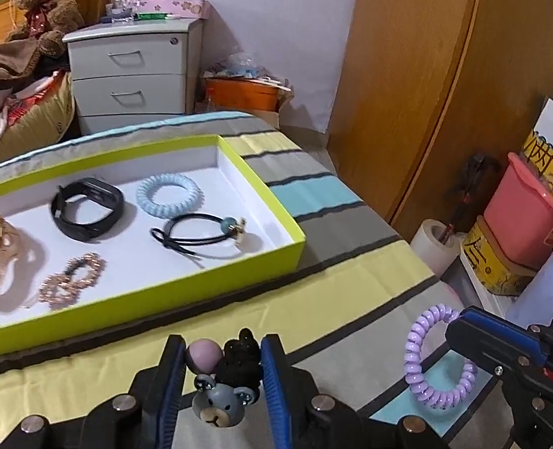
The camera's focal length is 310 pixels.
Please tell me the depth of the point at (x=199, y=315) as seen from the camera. roughly 6.9 in
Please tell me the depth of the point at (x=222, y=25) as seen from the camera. roughly 43.9 in
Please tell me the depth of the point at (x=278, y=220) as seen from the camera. roughly 8.7 in
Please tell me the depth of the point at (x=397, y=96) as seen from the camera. roughly 30.1 in
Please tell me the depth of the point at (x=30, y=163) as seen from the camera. roughly 10.2 in
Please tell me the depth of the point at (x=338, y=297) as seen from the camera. roughly 8.2 in
